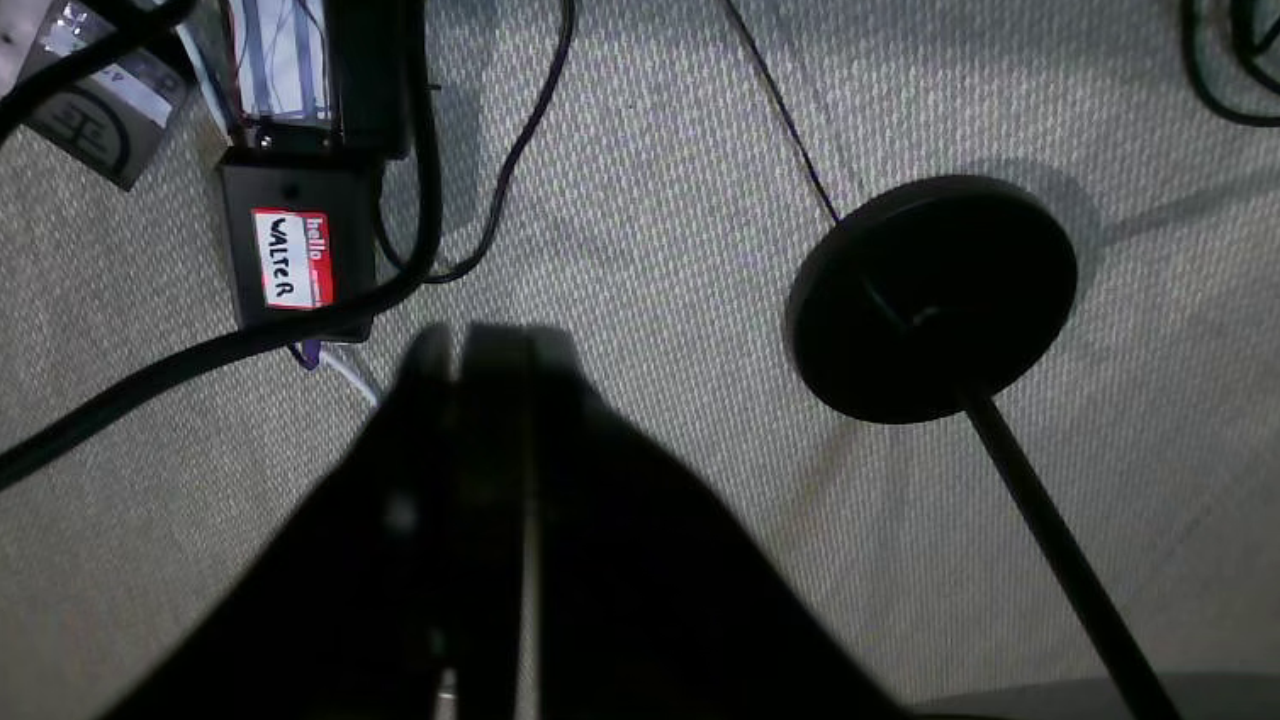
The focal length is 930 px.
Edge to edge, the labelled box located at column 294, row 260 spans 9 cm.
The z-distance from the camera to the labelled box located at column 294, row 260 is 57 cm.
